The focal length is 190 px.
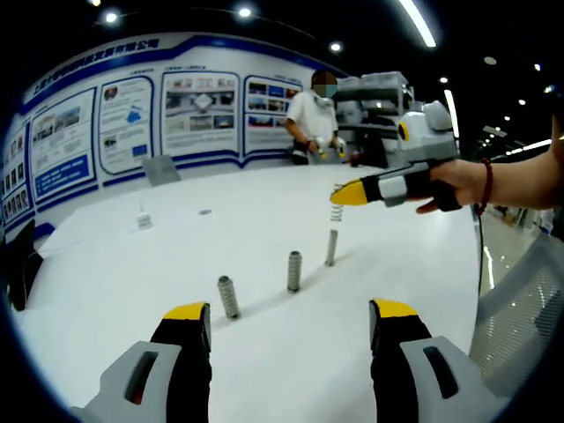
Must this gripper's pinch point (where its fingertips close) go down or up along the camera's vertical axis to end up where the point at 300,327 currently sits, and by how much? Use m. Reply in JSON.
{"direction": "down", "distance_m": 0.061}

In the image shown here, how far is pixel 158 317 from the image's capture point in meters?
0.162

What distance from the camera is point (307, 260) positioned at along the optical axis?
293mm

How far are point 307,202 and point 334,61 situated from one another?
3599 mm

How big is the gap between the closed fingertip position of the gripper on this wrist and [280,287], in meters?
0.125

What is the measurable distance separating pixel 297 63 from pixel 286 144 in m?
1.396

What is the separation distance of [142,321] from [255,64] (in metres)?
2.733

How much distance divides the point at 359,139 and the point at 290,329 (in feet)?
11.811

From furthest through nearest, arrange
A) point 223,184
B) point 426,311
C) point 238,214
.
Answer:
point 223,184
point 238,214
point 426,311

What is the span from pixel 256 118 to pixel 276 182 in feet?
5.954

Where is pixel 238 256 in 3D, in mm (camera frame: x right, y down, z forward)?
(-79, 68, 298)

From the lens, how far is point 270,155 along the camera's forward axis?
2525 mm

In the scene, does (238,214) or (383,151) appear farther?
(383,151)

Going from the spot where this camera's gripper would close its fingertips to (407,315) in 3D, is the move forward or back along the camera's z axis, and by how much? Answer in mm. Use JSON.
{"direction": "back", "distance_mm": 37}

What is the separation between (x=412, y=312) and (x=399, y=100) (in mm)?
2432

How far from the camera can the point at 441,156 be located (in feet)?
0.503

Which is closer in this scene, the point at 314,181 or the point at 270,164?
the point at 314,181

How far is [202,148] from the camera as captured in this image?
6.318ft

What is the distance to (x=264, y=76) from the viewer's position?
199.8 centimetres

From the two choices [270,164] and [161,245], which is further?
[270,164]

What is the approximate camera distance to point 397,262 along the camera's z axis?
0.277 m

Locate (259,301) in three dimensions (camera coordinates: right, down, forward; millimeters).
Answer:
(-32, 105, 210)

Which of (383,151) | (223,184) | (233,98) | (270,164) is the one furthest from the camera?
(270,164)

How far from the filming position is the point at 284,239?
35.7 cm

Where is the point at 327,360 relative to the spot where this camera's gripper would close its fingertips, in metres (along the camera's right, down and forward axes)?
(0.036, 0.079, 0.019)

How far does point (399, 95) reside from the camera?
1564 millimetres

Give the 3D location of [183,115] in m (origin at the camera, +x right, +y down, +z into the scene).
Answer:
(-1.132, -1.108, 1.629)
